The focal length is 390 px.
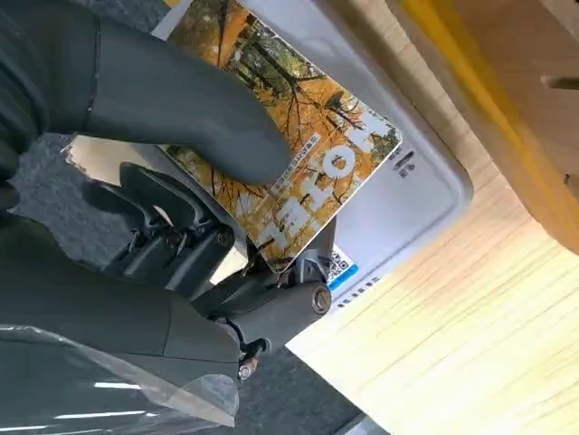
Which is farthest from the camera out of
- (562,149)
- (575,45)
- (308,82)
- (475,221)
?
(475,221)

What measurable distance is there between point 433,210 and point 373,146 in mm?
44

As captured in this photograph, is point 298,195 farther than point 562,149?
Yes

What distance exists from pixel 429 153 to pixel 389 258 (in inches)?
1.68

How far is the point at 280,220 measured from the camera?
0.415 ft

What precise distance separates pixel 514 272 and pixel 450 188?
6.4 centimetres

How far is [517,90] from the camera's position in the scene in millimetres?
85

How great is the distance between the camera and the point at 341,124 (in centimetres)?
11.6

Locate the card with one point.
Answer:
(297,153)

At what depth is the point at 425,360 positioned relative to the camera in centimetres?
19.2

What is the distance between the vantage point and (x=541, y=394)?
0.20 m

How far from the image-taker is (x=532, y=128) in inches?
3.61

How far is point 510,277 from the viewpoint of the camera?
17.4 centimetres

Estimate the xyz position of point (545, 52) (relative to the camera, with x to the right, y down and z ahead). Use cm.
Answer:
(4.2, -2.7, 6.5)

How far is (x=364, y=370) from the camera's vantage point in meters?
0.20

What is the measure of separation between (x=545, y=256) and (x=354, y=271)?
0.09m

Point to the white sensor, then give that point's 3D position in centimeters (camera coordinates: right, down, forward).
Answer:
(407, 196), at (4.3, -0.8, 14.3)

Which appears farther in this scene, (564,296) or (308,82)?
(564,296)

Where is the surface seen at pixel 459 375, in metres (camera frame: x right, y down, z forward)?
(0.084, 0.079, 0.194)
